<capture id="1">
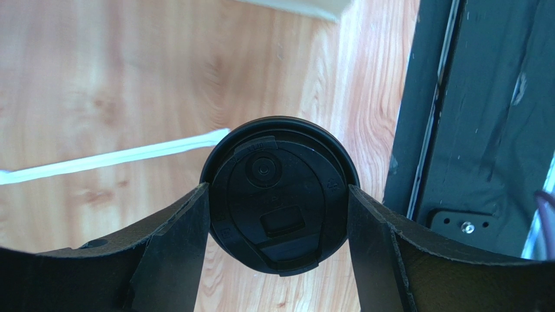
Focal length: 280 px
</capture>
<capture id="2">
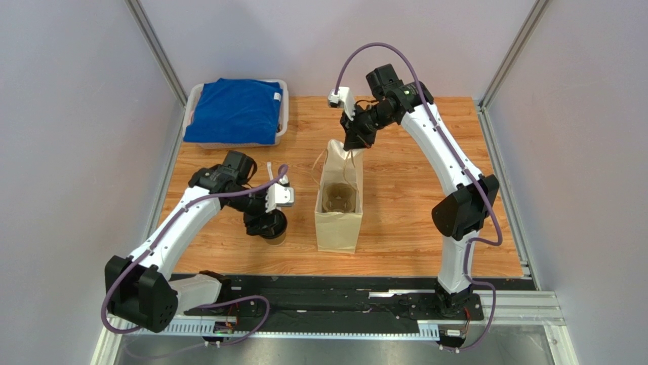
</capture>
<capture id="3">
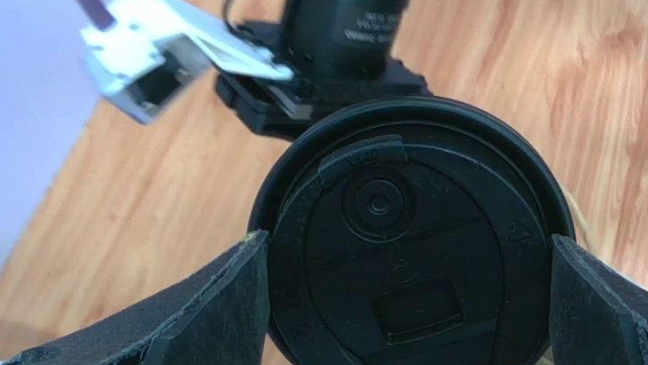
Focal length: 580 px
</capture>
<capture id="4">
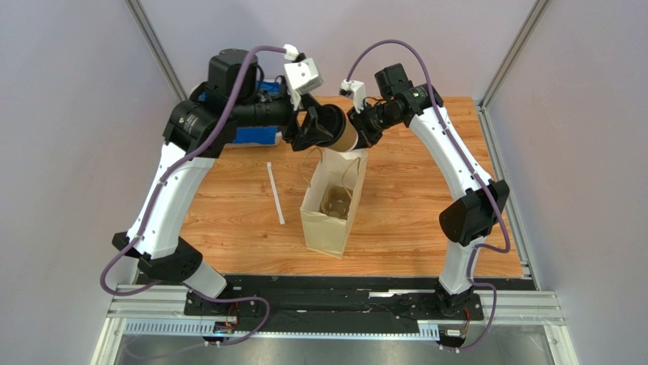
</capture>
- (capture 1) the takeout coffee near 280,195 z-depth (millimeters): 140
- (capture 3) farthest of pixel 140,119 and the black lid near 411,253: pixel 140,119
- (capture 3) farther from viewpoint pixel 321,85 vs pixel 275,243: pixel 321,85
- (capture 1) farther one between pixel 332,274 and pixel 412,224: pixel 332,274
